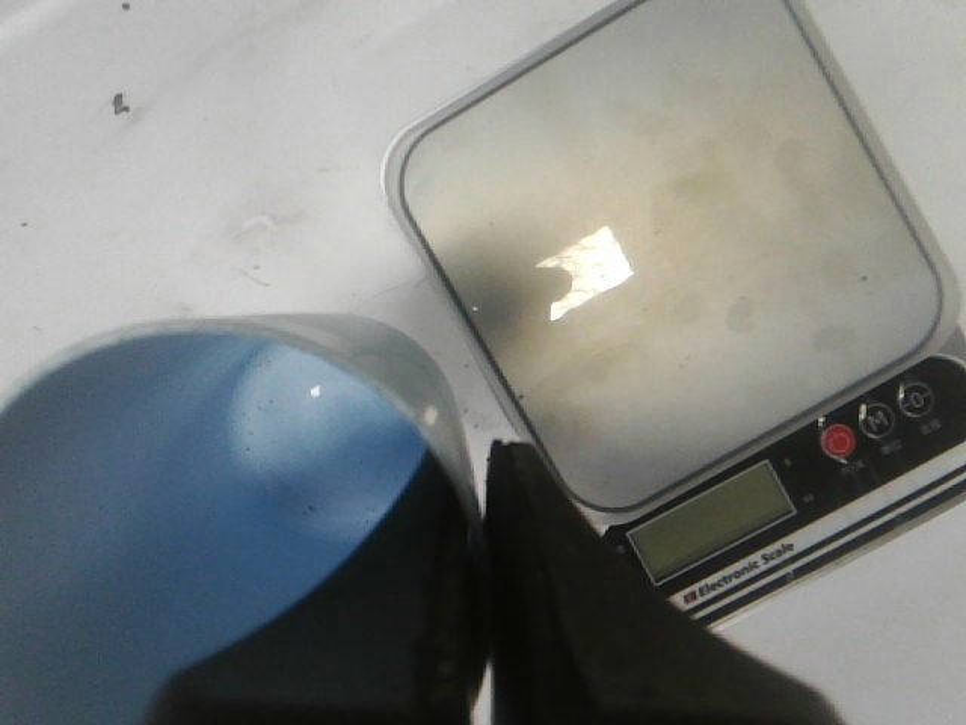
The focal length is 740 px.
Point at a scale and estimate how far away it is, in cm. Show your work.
Pixel: (672, 233)
Endpoints: (560, 38), (846, 553)
Span in pixels = sqrt((846 - 560)**2 + (553 - 38)**2) = 589 px
True span ~ 19.5 cm
Distance = focal length * true span / span in pixels = 740 * 19.5 / 589 = 24.5 cm
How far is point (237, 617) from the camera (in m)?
0.15
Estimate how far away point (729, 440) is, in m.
0.24
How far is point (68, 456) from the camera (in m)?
0.14
